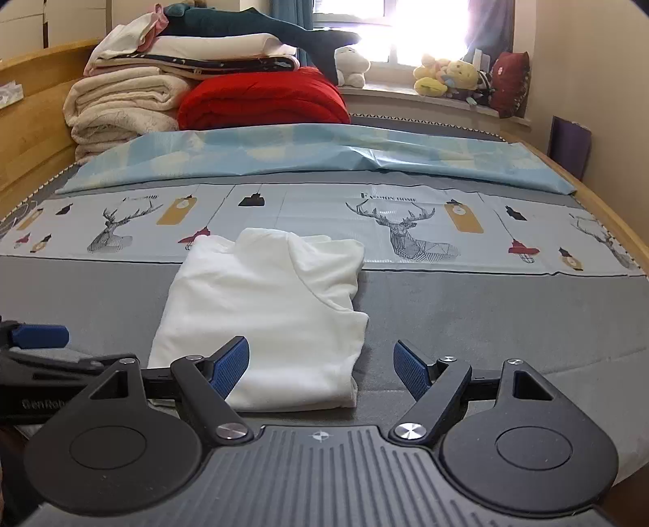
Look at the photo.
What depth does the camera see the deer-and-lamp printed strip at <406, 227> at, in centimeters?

55.9 centimeters

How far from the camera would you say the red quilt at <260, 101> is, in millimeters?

834 millimeters

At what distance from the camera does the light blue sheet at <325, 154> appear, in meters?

0.794 meters

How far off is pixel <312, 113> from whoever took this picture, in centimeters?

86.3 centimeters

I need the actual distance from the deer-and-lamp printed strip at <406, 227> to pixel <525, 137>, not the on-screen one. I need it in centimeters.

130.0 centimeters

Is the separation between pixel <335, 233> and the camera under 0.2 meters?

no

